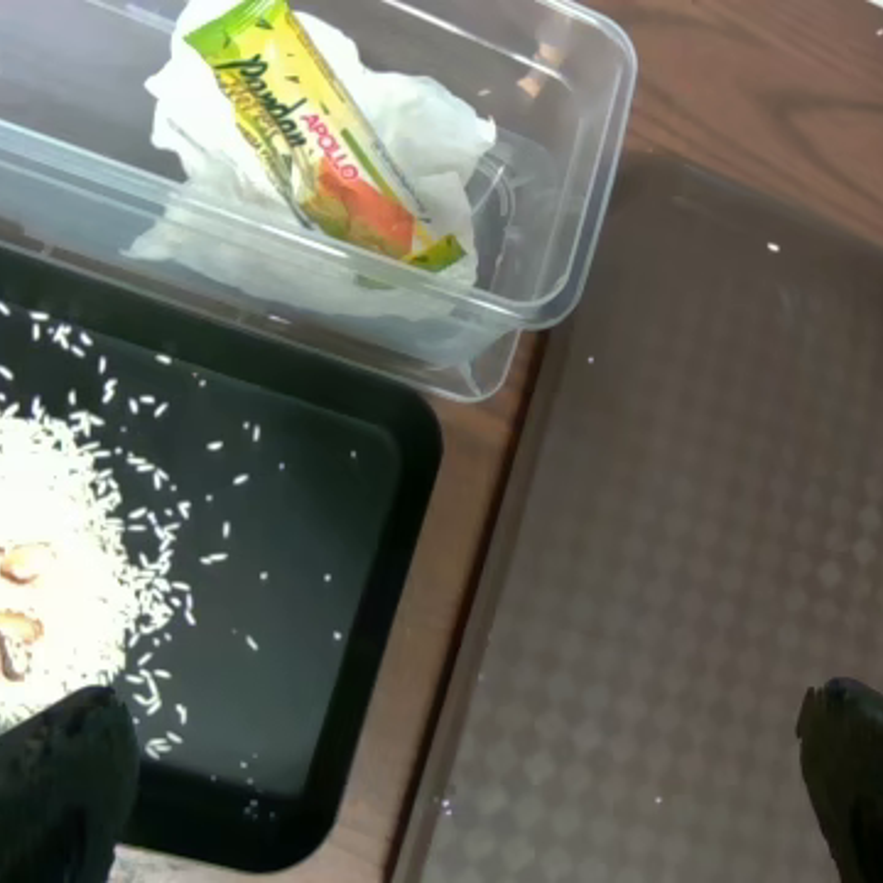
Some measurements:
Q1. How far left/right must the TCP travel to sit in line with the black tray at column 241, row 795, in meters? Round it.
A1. It comes to 0.09 meters to the left.

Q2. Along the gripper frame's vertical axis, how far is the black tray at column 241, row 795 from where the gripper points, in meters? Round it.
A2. Move the gripper 0.19 meters down.

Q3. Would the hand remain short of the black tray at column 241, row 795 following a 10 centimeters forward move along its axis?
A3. yes

